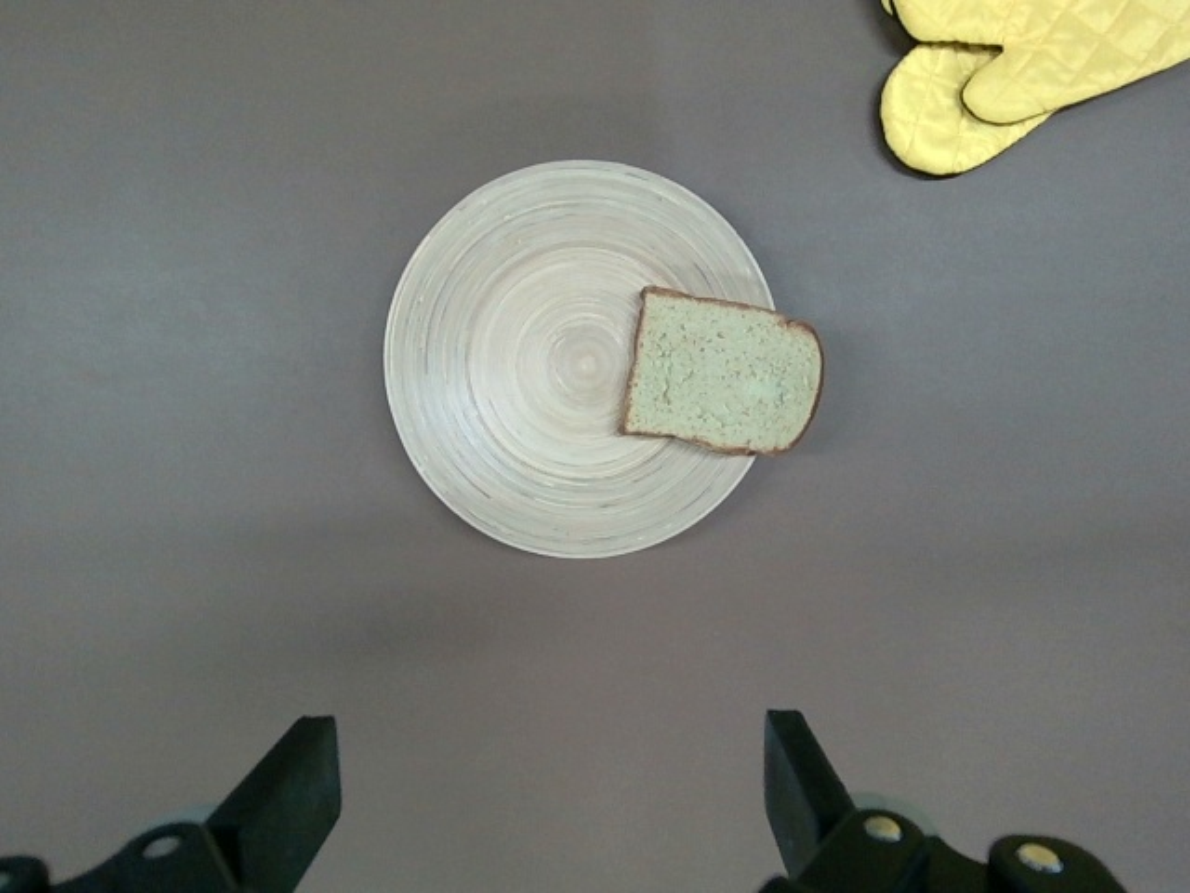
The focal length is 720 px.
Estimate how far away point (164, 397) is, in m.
0.588
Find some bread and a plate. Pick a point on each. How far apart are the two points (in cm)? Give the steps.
Bread: at (726, 376), depth ≈ 53.7 cm
Plate: at (514, 311), depth ≈ 56.8 cm
Offset in the image plane ≈ 17.0 cm
Depth offset = 56.8 - 53.7 = 3.1 cm
Total distance = sqrt(offset in the image plane^2 + depth offset^2) = sqrt(17.0^2 + 3.1^2) = 17.3 cm
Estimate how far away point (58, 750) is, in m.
0.624
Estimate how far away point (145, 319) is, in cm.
58.0
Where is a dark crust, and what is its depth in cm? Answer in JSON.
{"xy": [651, 289], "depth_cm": 54.9}
